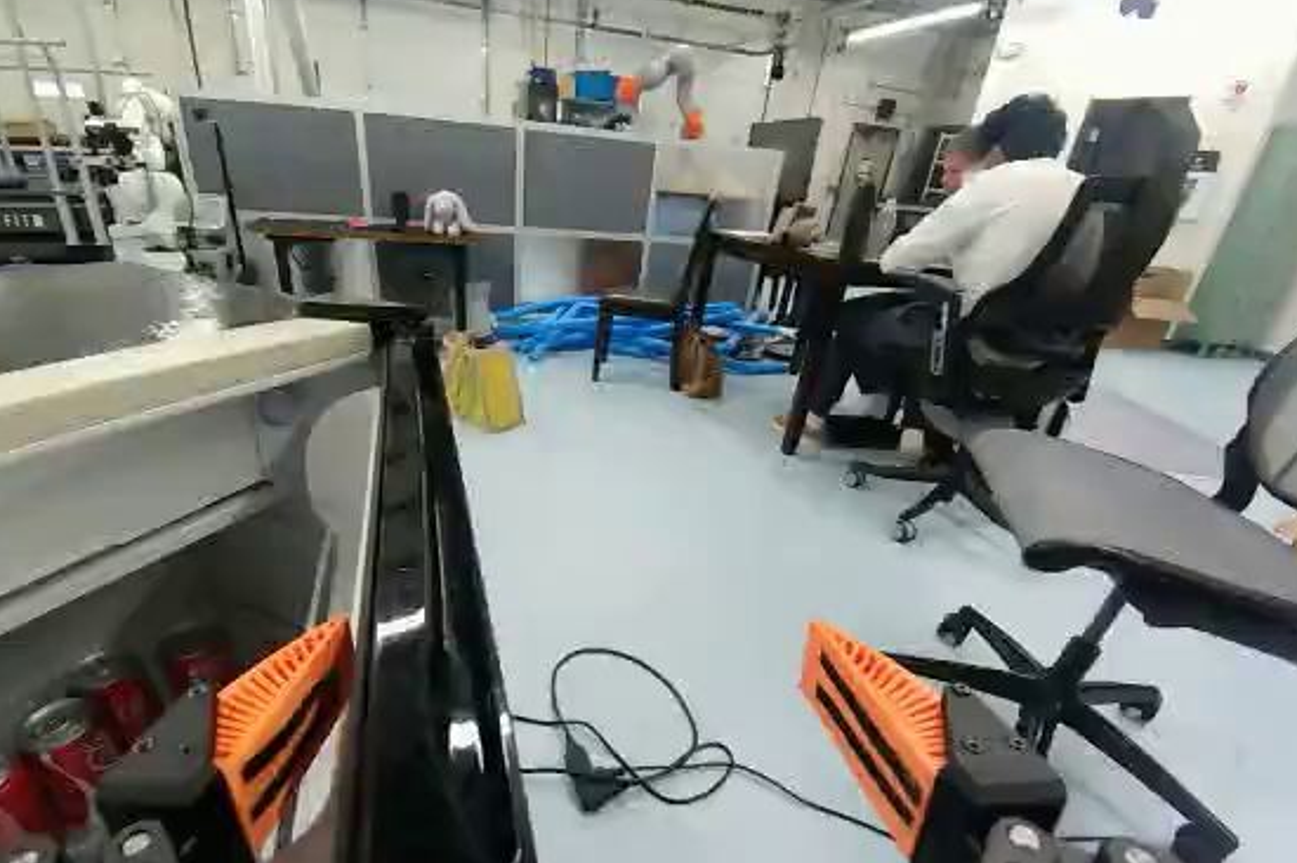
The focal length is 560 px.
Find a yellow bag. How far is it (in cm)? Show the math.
Pixel: (479, 371)
Endpoints: (475, 343), (489, 427)
Size in pixels = √((489 - 475)² + (427 - 343)²) = 85 px
Actual size ≈ 34.3 cm
Depth = focal length × actual size / size in pixels = 560 × 34.3 / 85 = 226.0 cm
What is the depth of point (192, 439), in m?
0.429
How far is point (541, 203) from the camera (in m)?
3.436
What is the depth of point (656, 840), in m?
0.920
